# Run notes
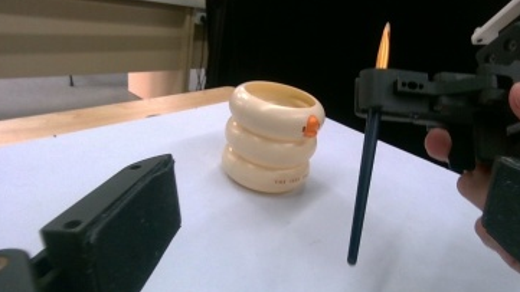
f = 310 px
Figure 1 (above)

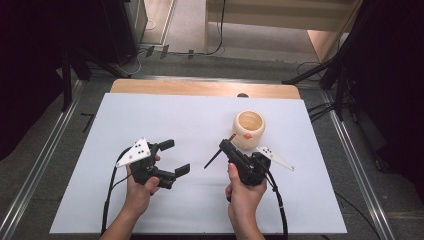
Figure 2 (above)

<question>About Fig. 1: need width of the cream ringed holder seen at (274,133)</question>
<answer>3.7 inches.</answer>
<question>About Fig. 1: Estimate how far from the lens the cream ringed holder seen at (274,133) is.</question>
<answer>11.9 inches.</answer>
